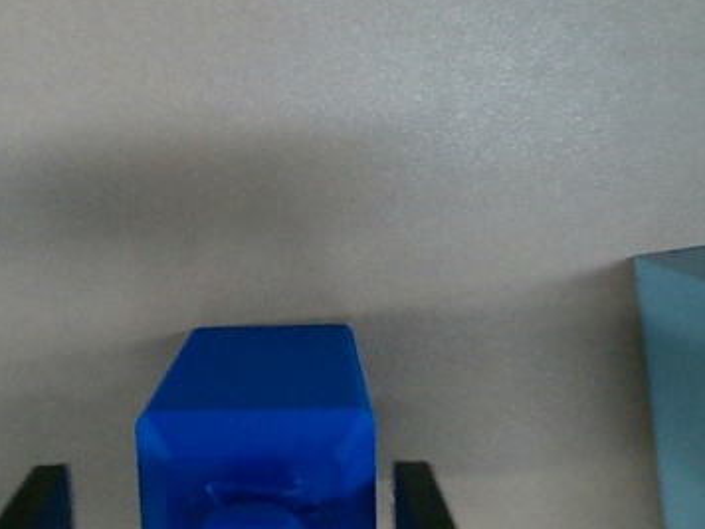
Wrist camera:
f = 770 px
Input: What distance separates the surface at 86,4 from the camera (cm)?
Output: 19.7 centimetres.
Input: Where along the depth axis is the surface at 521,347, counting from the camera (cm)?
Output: 21.6 centimetres.
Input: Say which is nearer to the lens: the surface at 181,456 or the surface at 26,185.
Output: The surface at 181,456.
